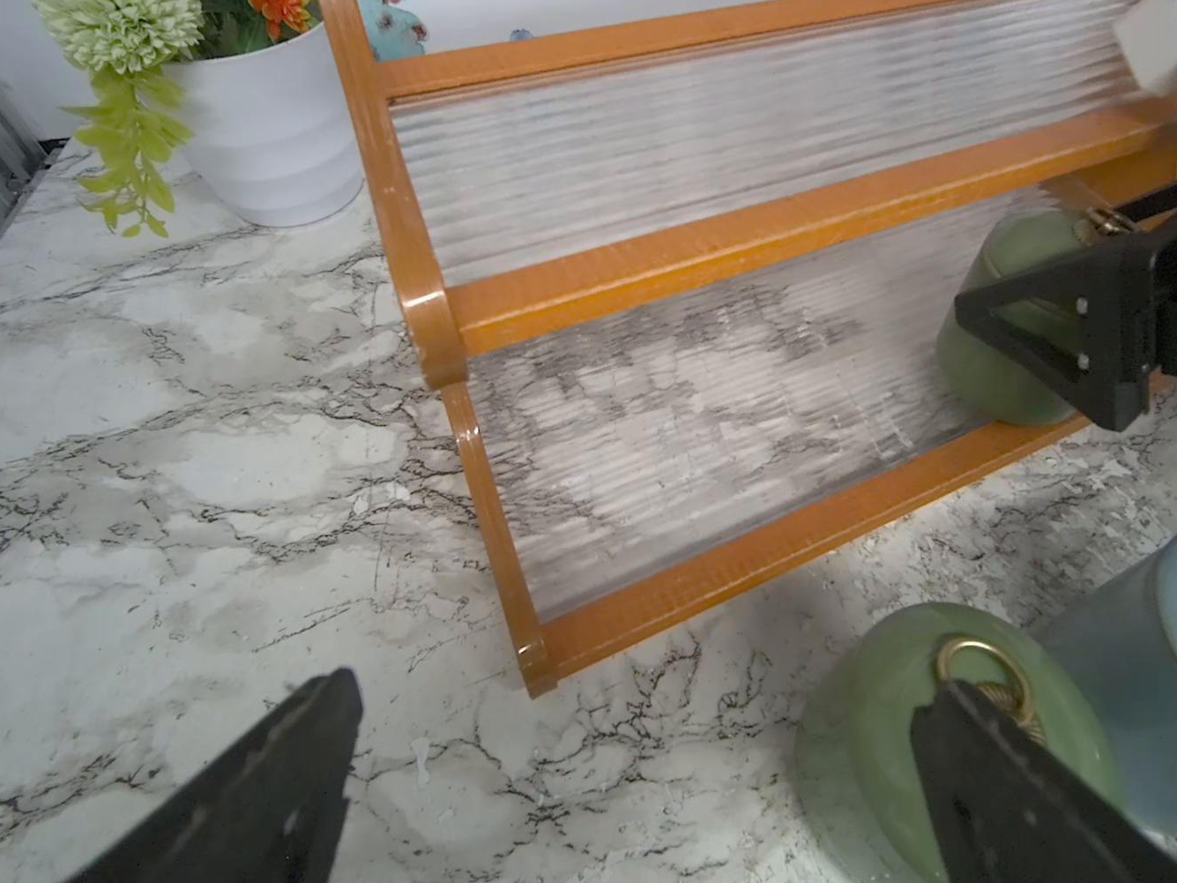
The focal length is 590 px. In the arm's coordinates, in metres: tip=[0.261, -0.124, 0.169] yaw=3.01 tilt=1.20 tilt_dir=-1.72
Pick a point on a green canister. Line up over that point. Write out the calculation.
Green canister: at (926, 647)
Where the gripper would land: (608, 828)
Offset right in the picture: about 0.092 m
Offset up in the picture: about 0.033 m
Picture right, in the arm's axes = (cos(yaw), sin(yaw)) = (cos(3.01), sin(3.01)) = (-0.991, 0.131)
Picture up, in the arm's axes = (-sin(yaw), cos(yaw)) = (-0.131, -0.991)
Move = offset right * picture right + offset up * picture up = 0.092 * (-0.991, 0.131) + 0.033 * (-0.131, -0.991) = (-0.095, -0.021) m
New position = tip + move = (0.261, -0.124) + (-0.095, -0.021) = (0.166, -0.145) m
Length of the move = sqrt((-0.095)^2 + (-0.021)^2) = 0.097 m
Lined up to begin with (within 0.02 m)? 0.097 >= 0.02, so no
